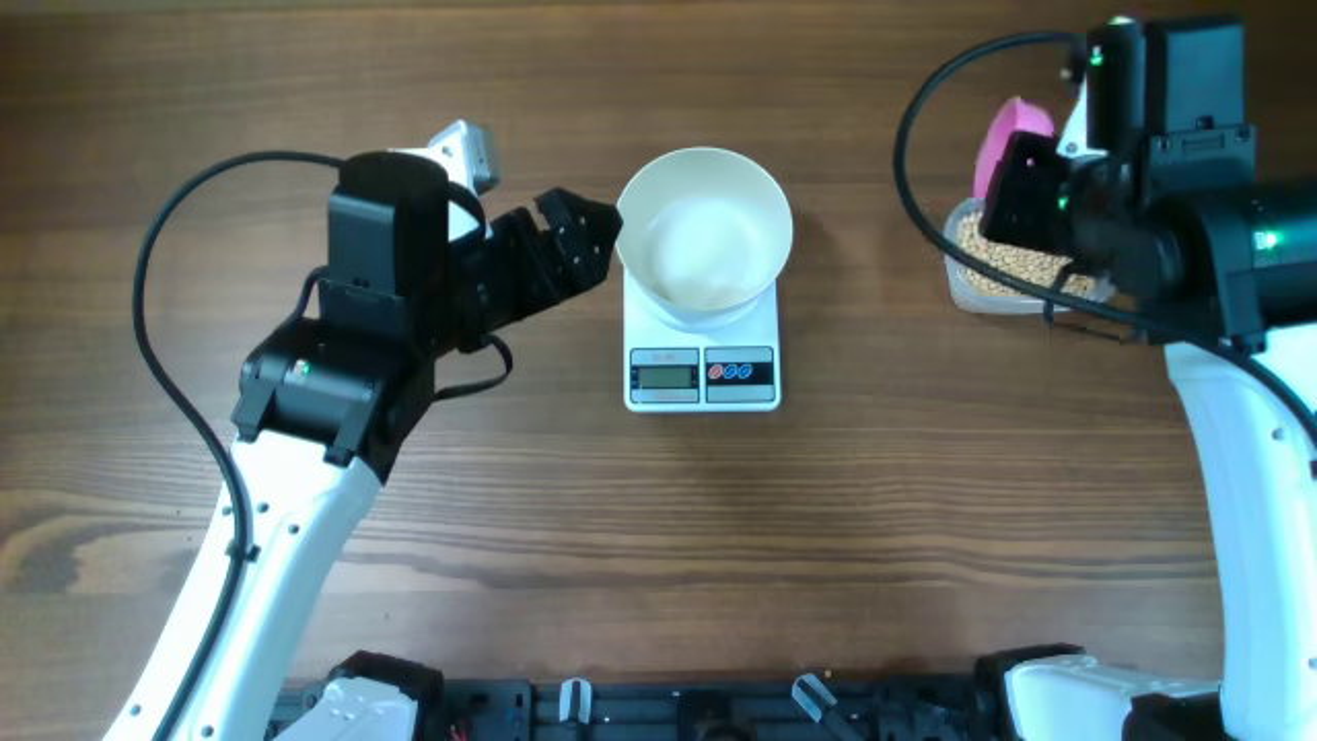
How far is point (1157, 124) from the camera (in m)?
0.42
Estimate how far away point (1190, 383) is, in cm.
40.8
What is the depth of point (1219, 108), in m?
0.42
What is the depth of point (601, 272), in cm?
60.9
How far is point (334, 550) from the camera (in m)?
0.47
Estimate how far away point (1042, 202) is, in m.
0.54
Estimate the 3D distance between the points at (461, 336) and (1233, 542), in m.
0.42
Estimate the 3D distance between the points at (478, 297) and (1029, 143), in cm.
33.8
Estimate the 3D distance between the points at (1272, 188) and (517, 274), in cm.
40.6
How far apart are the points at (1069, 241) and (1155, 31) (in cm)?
12.5
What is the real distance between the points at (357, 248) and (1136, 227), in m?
0.37
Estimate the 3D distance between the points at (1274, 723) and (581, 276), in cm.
42.5
